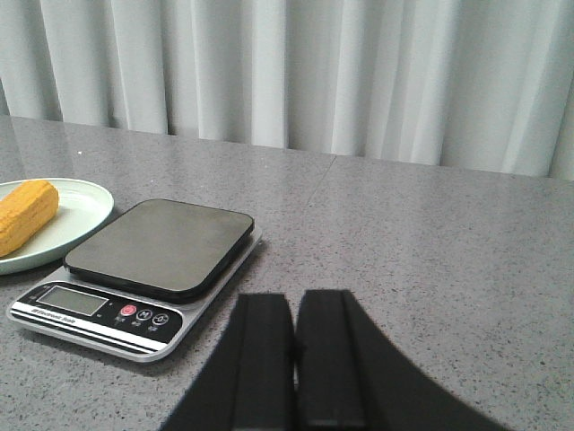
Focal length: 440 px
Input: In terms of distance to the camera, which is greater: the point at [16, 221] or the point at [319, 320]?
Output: the point at [16, 221]
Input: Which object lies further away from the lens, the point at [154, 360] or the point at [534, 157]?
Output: the point at [534, 157]
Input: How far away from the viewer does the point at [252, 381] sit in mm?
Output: approx. 76 millimeters
